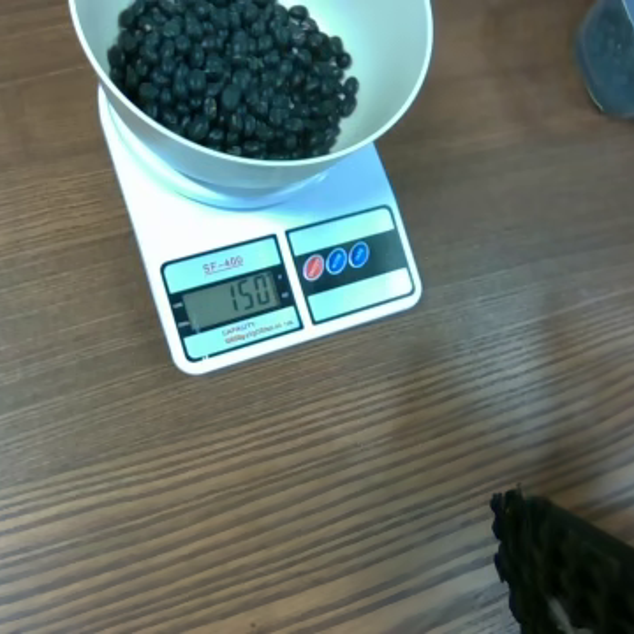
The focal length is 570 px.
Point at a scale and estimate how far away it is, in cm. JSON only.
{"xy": [282, 266], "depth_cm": 31.9}
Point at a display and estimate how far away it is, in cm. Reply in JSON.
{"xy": [219, 305], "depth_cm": 31.0}
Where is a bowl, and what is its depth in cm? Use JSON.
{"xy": [383, 27], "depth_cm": 30.0}
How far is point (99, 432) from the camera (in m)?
0.30
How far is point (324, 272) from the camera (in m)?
0.32
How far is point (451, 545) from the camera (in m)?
0.33
